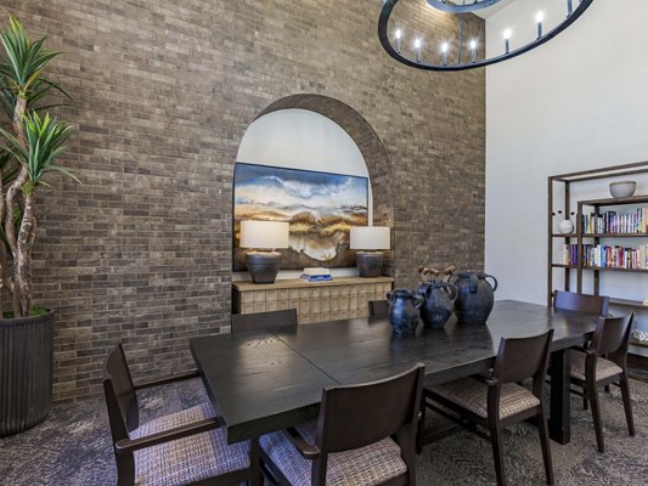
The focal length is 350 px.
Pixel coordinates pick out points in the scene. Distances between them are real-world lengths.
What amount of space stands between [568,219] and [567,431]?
2.86 m

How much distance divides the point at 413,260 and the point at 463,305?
2.32 m

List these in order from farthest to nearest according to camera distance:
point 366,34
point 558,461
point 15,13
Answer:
point 366,34, point 15,13, point 558,461

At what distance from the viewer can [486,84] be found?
5.28 m

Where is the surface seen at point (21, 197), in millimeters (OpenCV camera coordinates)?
(-2082, -314, 2463)

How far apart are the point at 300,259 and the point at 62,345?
2399mm

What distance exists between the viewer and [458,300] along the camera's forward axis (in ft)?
7.75

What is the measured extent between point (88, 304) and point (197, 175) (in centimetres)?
142

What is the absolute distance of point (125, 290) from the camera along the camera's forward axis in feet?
10.0

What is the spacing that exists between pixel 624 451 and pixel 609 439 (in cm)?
13

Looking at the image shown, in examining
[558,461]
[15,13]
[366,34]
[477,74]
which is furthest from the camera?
[477,74]

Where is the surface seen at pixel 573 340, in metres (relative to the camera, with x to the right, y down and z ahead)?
(1.49, 0.59, 2.09)

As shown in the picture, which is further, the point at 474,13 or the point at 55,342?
the point at 474,13

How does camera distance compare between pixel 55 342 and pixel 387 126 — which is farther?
pixel 387 126

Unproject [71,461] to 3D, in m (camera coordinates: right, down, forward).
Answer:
(-1.49, 1.29, 2.11)

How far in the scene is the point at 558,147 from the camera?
4380 millimetres

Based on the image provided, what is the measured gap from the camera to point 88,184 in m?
2.91

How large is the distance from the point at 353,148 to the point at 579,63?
9.34ft

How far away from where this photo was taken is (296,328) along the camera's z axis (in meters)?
2.26

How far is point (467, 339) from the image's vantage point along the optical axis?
2.03 metres

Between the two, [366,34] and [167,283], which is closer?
[167,283]

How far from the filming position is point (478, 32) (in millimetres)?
5253

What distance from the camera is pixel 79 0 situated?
9.46 feet
